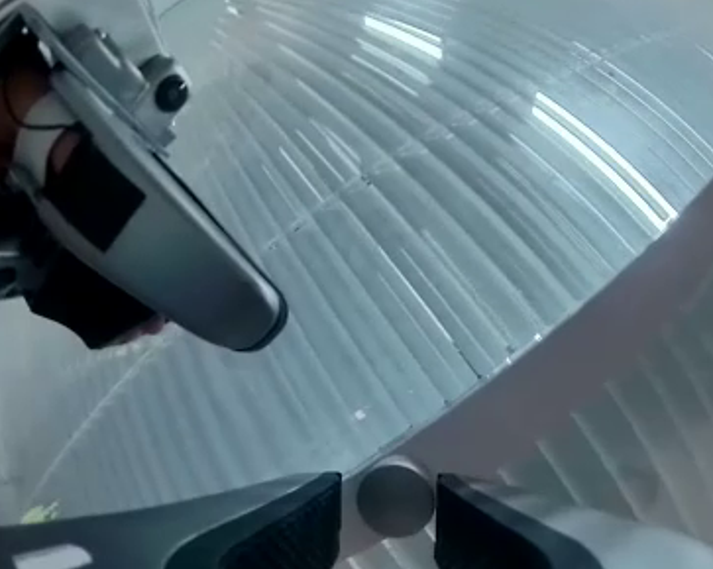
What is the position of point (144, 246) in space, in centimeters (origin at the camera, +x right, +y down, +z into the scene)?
(-6.1, -1.3, 7.8)

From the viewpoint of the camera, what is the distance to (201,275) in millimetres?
87

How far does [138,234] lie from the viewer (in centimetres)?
7.6

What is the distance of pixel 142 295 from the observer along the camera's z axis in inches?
3.14

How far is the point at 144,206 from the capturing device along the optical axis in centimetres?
7.3

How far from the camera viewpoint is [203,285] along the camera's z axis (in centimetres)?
8.8

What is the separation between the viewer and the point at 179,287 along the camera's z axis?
0.278 ft

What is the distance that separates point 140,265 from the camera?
78mm

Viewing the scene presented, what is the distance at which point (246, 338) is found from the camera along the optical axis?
9.4 centimetres

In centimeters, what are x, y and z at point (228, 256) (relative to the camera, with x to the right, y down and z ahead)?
(-3.9, -0.9, 8.8)

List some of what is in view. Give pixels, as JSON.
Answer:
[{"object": "tilt wand", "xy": [391, 497]}]
